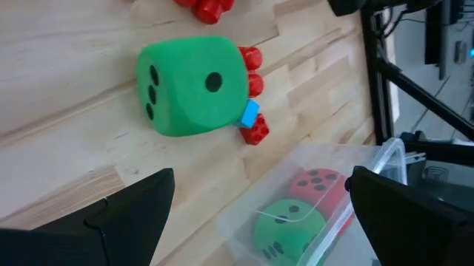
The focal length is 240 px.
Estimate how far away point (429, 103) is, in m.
0.509
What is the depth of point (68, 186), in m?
0.207
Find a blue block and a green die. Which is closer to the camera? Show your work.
Blue block: pixel (246, 122), depth ≈ 29.3 cm
Green die: pixel (191, 70), depth ≈ 18.7 cm
Compare the depths: 18.7 < 29.3
Answer: green die
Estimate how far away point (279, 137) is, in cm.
38.0
